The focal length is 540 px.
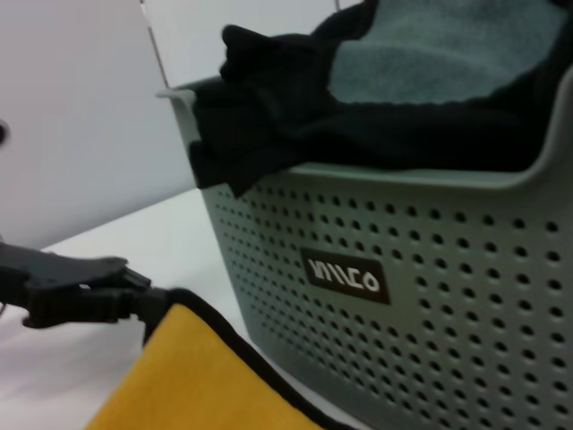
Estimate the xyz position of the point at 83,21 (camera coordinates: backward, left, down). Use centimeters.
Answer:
(-75.6, 28.8, -26.9)

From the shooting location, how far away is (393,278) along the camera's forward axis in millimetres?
228

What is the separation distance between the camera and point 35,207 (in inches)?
29.87

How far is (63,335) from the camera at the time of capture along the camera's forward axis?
0.524 m

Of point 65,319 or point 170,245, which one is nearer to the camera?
point 65,319

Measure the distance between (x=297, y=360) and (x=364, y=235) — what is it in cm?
13.5

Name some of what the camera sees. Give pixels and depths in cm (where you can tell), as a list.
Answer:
- box [448, 305]: 21.3 cm
- towel [180, 386]

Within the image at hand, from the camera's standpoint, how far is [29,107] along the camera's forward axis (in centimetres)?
73.4

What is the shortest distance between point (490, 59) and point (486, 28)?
0.027 metres

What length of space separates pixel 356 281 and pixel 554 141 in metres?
0.120

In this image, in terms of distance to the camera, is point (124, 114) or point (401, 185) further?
point (124, 114)

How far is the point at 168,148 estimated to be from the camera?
0.864 metres

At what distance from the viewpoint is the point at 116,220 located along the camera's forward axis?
2.698ft

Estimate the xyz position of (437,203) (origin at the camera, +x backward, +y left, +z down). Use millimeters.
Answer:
(-194, -52, -5)

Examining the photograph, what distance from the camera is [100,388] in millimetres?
428

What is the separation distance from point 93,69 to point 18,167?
171 mm

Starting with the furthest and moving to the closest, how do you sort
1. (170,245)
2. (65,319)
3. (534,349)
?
(170,245) → (65,319) → (534,349)

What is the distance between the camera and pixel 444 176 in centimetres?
18.1
